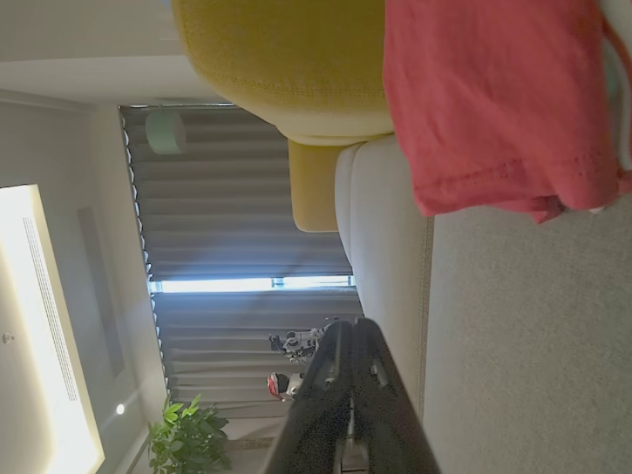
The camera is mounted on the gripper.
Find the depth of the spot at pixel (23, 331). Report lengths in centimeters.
295.1
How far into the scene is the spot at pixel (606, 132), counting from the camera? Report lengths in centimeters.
13.2
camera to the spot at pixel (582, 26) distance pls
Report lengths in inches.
5.0
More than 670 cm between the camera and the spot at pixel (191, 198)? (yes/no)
no
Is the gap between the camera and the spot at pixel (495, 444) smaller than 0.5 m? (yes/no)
yes
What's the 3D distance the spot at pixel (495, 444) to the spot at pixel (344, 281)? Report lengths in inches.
149.6
